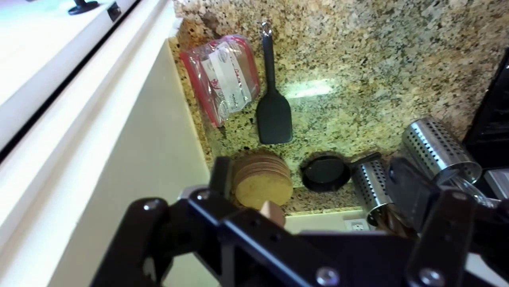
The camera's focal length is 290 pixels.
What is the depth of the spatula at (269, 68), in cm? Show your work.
Physical span ≈ 33.1 cm
Endpoints: (265, 21), (276, 144)
Span in pixels = sqrt((276 - 265)^2 + (144 - 21)^2) = 123 px
Depth = focal length * physical span / span in pixels = 290 * 33.1 / 123 = 78.0 cm
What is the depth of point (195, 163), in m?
0.666
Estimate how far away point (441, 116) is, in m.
0.838
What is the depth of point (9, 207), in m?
0.268
